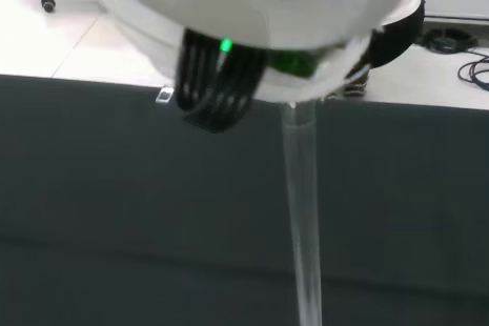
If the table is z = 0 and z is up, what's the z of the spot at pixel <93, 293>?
It's 0 cm up.
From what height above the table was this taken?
It's 42 cm up.
